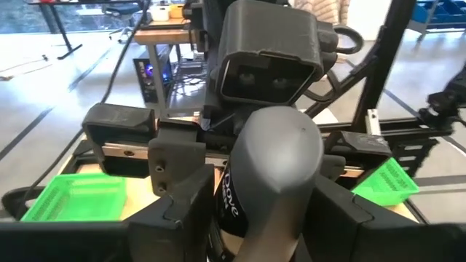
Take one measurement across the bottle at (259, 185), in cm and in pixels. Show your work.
Physical size: about 3.2 cm
Endpoints: (223, 174), (308, 201)
Apparent size = sqrt((308 - 223)^2 + (201 - 174)^2) = 89 px
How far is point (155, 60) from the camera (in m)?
1.737
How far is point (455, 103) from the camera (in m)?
0.581
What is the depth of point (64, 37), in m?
3.872
